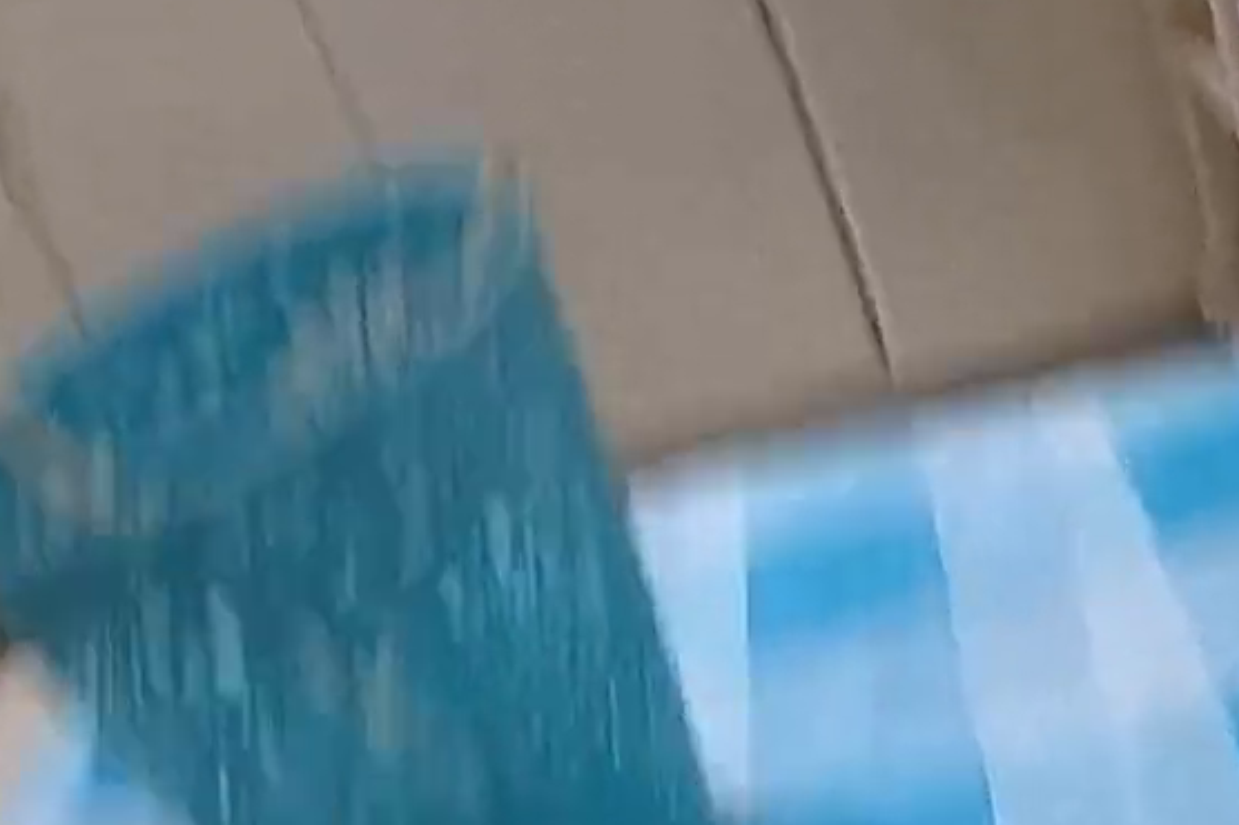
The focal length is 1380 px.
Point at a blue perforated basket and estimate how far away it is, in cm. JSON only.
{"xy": [313, 522], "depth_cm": 20.5}
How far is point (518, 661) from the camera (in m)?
0.237
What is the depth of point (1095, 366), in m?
1.177
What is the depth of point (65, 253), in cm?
129.6
